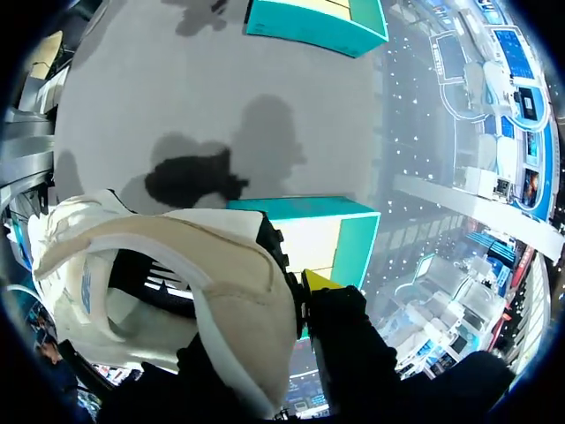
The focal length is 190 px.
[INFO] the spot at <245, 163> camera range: 393 mm
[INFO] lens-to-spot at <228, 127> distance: 361 mm
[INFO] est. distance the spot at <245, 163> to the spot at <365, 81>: 398 mm
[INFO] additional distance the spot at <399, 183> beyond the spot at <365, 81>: 124 mm
